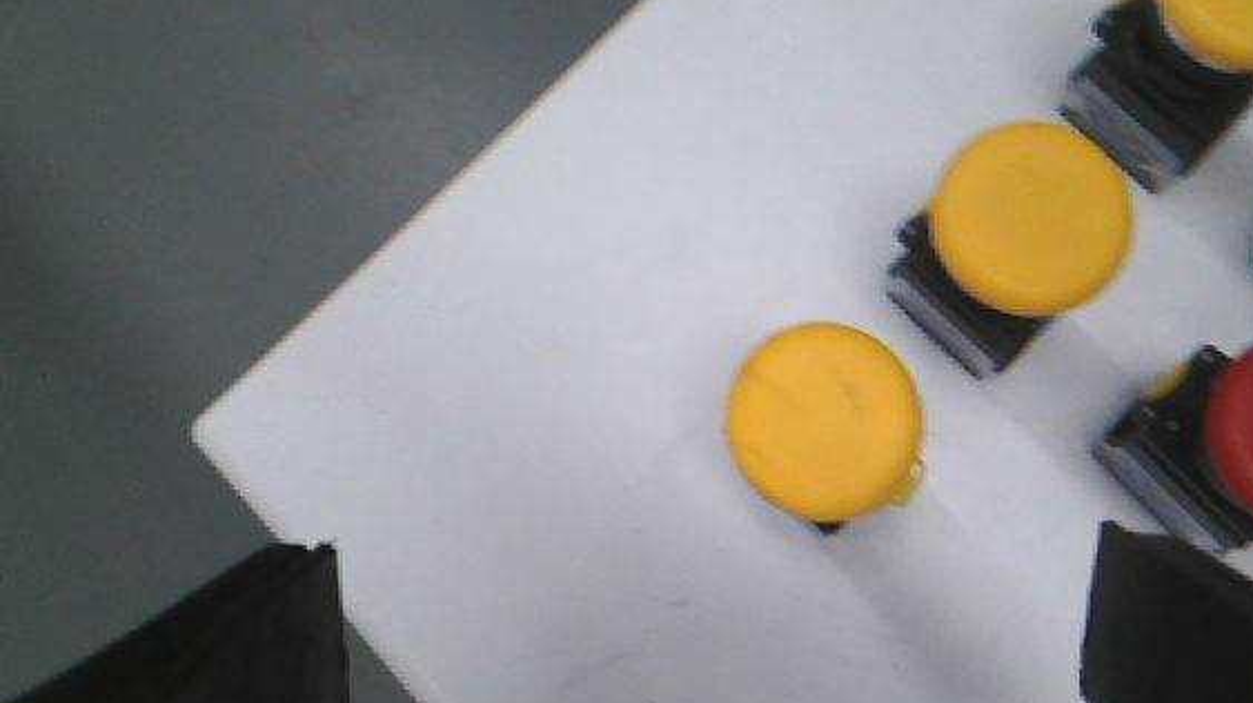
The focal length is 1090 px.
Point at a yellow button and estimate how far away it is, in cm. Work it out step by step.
Position in the image: (1031, 210)
Edges: (963, 151), (1100, 288)
Span in pixels = √((1100 - 963)² + (288 - 151)²) = 194 px
True span ≈ 3.7 cm
Distance from the camera = focal length · true span / span in pixels = 1090 · 3.7 / 194 = 20.8 cm
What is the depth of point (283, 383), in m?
0.292
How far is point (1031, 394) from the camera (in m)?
0.280
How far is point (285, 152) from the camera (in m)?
1.117
